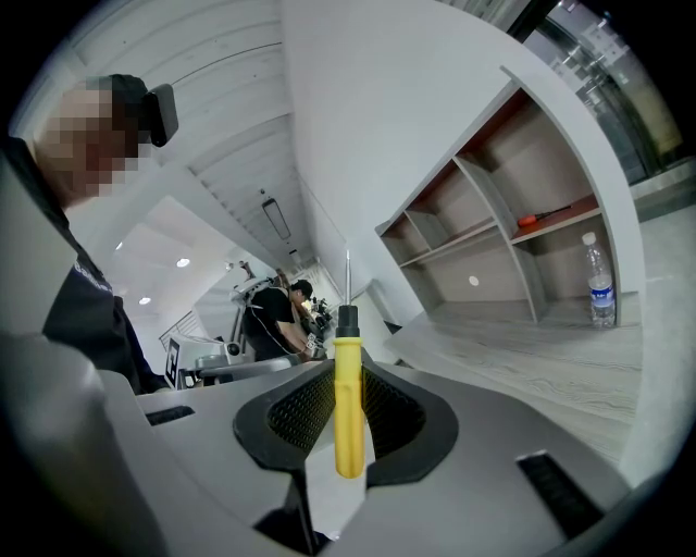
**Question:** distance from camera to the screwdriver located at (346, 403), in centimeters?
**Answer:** 9.5 cm

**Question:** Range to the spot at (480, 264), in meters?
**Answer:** 0.564 m

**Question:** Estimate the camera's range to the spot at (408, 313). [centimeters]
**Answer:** 149.0 cm

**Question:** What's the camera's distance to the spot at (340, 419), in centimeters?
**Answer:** 9.2 cm

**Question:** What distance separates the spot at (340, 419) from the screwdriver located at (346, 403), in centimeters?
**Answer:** 1.3 cm

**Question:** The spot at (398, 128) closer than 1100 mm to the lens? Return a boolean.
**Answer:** True

